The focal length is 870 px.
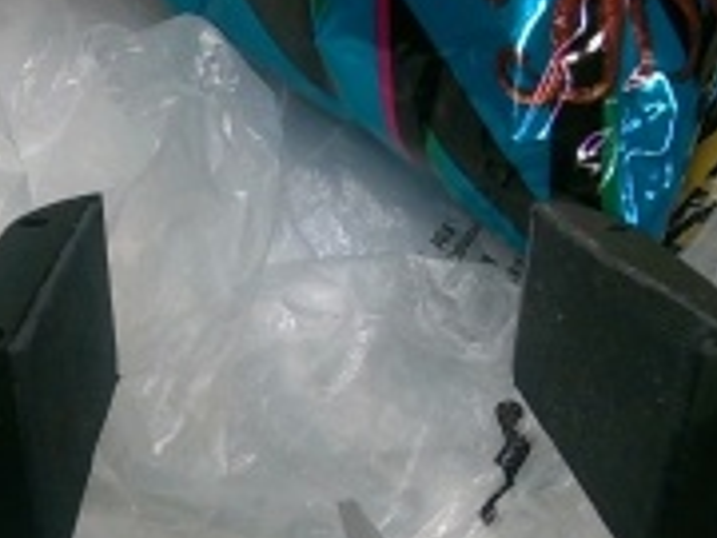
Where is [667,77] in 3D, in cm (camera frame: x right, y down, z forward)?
(4.9, -3.1, 14.7)

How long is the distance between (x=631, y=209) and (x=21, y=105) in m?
0.123

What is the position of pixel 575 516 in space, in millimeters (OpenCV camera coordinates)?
(33, 38, 136)

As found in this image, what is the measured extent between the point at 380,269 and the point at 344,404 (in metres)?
0.029

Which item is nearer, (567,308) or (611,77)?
(567,308)

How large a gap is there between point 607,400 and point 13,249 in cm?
6.5

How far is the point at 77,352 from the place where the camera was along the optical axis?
9.2cm

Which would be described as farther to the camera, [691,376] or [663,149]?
[663,149]

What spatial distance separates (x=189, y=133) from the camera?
0.174 metres

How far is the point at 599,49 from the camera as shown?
0.480 feet

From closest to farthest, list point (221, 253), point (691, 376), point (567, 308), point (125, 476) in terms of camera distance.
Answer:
point (691, 376), point (567, 308), point (125, 476), point (221, 253)

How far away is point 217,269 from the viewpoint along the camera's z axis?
16.1cm

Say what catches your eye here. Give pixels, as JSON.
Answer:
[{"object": "clear plastic bag", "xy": [292, 408]}]

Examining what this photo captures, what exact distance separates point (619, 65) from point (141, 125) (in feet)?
0.300

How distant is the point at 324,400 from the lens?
0.148 m

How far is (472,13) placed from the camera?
148 millimetres

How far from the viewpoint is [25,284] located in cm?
8.3

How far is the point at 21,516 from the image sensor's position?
2.95 inches
